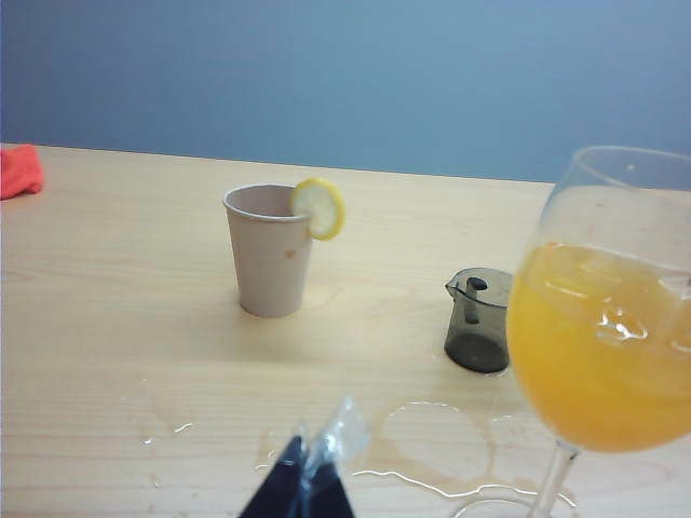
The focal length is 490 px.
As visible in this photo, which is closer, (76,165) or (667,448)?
(667,448)

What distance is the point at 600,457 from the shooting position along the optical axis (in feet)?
1.004

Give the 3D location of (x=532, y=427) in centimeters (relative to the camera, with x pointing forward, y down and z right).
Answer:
(32.2, 11.0, 11.6)

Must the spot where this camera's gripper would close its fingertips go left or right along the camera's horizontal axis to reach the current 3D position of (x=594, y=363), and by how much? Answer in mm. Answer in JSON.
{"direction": "right", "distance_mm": 80}

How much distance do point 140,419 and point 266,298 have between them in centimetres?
12.9

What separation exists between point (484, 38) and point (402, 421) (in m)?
0.598

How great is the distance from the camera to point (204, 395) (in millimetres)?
319

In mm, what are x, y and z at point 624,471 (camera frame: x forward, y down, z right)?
(298, 128, 163)

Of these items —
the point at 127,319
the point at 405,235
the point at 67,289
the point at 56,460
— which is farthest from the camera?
the point at 405,235

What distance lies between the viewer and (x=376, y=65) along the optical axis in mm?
713

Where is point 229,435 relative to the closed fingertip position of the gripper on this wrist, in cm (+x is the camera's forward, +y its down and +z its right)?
(19.7, 6.6, -6.5)

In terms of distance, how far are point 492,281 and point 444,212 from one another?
0.290 metres

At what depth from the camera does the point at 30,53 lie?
670 millimetres

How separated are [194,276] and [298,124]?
14.76 inches

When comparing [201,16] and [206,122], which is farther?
[206,122]

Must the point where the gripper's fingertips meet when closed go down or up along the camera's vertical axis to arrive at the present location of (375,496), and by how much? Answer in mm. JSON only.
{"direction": "down", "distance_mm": 90}

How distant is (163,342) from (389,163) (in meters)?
0.514

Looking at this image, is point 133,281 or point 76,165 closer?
point 133,281

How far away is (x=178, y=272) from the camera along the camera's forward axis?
1.482 ft

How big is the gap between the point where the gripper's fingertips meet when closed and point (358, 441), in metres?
0.215

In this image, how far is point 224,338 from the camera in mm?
373

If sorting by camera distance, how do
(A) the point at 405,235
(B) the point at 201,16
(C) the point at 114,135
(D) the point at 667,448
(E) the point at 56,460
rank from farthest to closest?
(C) the point at 114,135 > (B) the point at 201,16 > (A) the point at 405,235 > (D) the point at 667,448 > (E) the point at 56,460

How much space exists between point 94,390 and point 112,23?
555 millimetres

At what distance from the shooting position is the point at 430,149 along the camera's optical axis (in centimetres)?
77.9

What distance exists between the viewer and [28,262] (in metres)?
0.442

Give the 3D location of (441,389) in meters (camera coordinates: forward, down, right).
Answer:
(0.347, 0.091, 0.061)

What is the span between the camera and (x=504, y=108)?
29.85 inches
